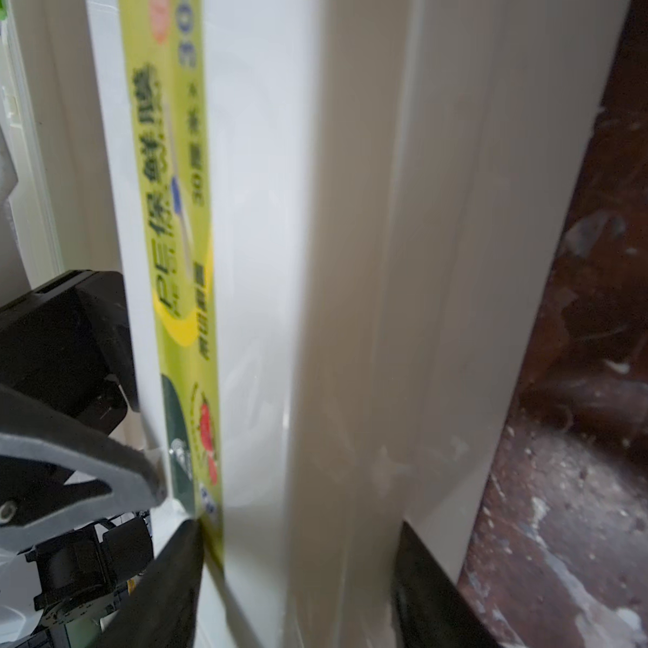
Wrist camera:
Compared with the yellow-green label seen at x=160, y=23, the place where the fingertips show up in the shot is lower.
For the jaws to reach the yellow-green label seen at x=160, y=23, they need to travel 0.8 in to the left, 4.0 in up and 0.1 in forward.
